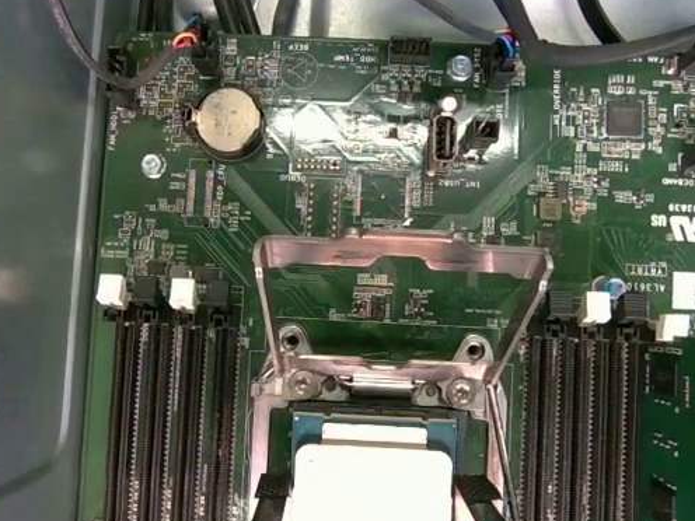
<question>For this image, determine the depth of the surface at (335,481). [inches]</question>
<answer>That's 5.6 inches.</answer>
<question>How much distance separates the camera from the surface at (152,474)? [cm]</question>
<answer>The depth is 16.2 centimeters.</answer>
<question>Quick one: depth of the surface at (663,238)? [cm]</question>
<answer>Close to 17.1 centimeters.</answer>
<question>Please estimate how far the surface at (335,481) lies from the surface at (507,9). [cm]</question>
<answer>Estimated: 13.0 centimeters.</answer>
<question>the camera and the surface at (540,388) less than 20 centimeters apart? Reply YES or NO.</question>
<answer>YES</answer>
